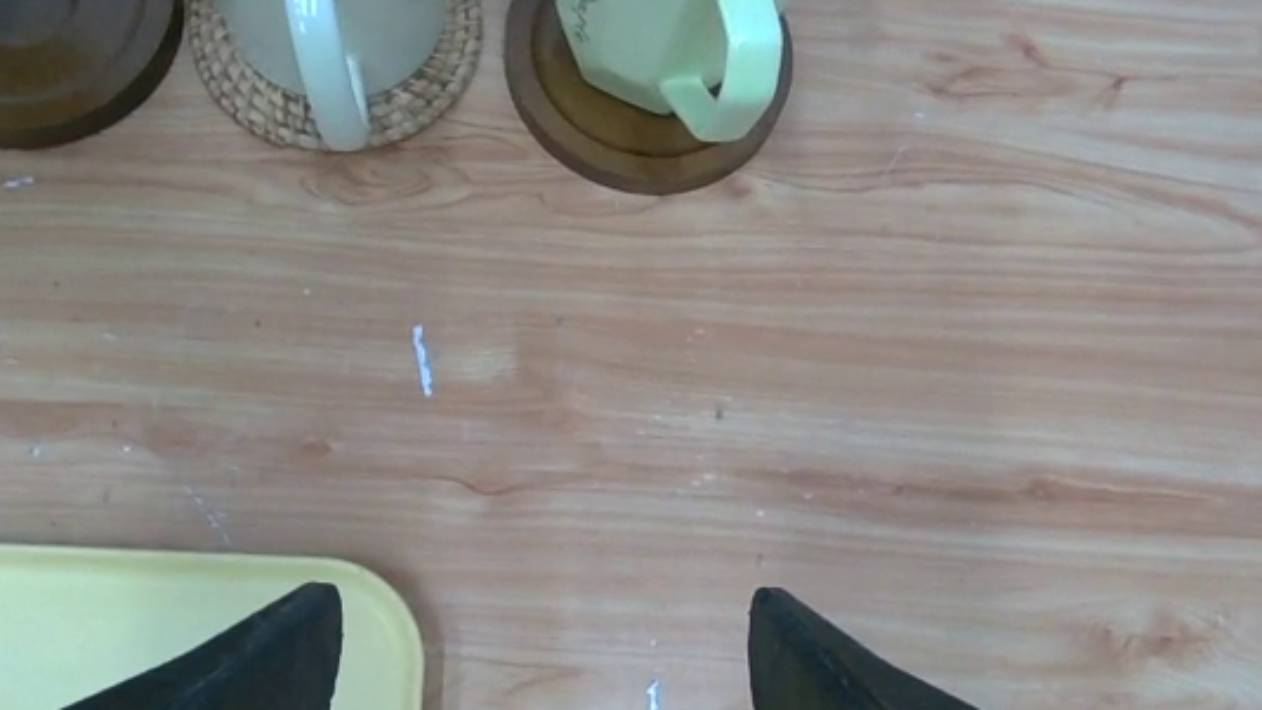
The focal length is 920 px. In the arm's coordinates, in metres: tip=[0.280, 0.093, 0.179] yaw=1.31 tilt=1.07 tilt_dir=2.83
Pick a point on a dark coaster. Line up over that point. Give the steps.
Dark coaster: at (55, 31)
Where the gripper would land: (513, 647)
Offset right in the picture ≈ -0.167 m
Offset up in the picture ≈ 0.214 m
Picture right, in the arm's axes = (cos(yaw), sin(yaw)) = (cos(1.31), sin(1.31)) = (0.258, 0.966)
Picture up, in the arm's axes = (-sin(yaw), cos(yaw)) = (-0.966, 0.258)
Move = offset right × picture right + offset up × picture up = -0.167 × (0.258, 0.966) + 0.214 × (-0.966, 0.258) = (-0.250, -0.106) m
Goal = tip + move = (0.280, 0.093) + (-0.250, -0.106) = (0.030, -0.013) m
Distance to move = √((-0.250)² + (-0.106)²) = 0.272 m
Already lined up (within 0.02 m)? 0.272 ≥ 0.02, so no
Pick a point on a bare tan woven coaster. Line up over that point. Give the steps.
Bare tan woven coaster: at (274, 114)
Where the gripper would land: (513, 647)
Offset right in the picture ≈ -0.090 m
Offset up in the picture ≈ 0.188 m
Picture right, in the arm's axes = (cos(yaw), sin(yaw)) = (cos(1.31), sin(1.31)) = (0.258, 0.966)
Picture up, in the arm's axes = (-sin(yaw), cos(yaw)) = (-0.966, 0.258)
Move = offset right × picture right + offset up × picture up = -0.090 × (0.258, 0.966) + 0.188 × (-0.966, 0.258) = (-0.205, -0.038) m
Goal = tip + move = (0.280, 0.093) + (-0.205, -0.038) = (0.075, 0.055) m
Distance to move = √((-0.205)² + (-0.038)²) = 0.208 m
Already lined up (within 0.02 m)? 0.208 ≥ 0.02, so no
